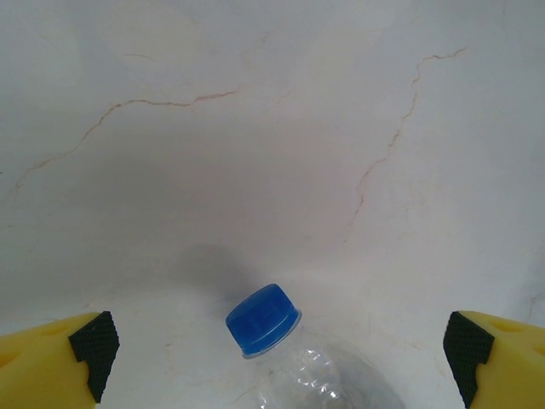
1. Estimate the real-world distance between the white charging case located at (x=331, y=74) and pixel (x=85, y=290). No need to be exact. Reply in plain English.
I can't see the white charging case here.
2. Does pixel (x=191, y=155) sit beyond the 14 cm mark from the camera?
yes
3. Point to the blue cap, then give the depth in cm.
(x=262, y=319), 14 cm
